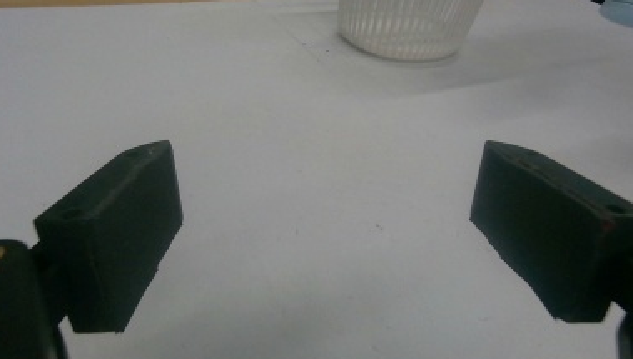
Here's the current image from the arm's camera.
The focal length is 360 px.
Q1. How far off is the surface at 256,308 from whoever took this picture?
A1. approximately 14.7 centimeters

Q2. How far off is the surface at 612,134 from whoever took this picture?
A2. approximately 29.1 centimeters

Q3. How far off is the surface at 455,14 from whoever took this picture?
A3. approximately 31.1 centimeters

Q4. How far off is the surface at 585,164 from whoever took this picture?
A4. approximately 25.5 centimeters

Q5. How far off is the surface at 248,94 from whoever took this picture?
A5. approximately 26.1 centimeters

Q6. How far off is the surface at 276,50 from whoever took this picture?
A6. approximately 31.8 centimeters

